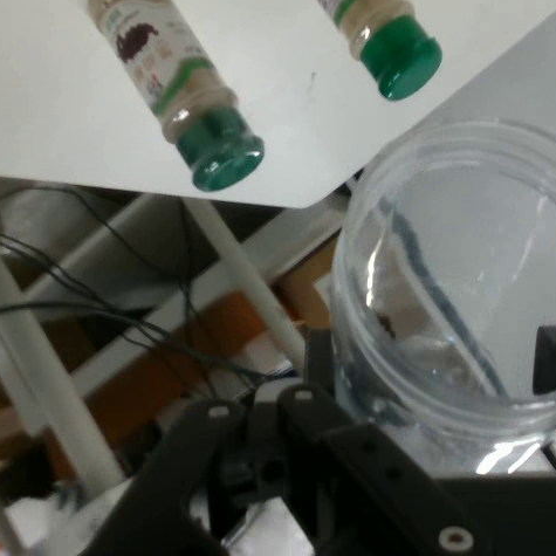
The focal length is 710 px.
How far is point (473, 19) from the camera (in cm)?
60.5
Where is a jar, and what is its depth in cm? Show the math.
Position in the image: (172, 73)
Edges: (144, 99), (209, 60)
Size in pixels = sqrt((209 - 144)^2 + (99 - 60)^2) = 76 px
Actual size: about 3.4 cm
Distance = focal length * actual size / size in pixels = 710 * 3.4 / 76 = 31.8 cm
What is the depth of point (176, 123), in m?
0.314
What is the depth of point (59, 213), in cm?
143.5
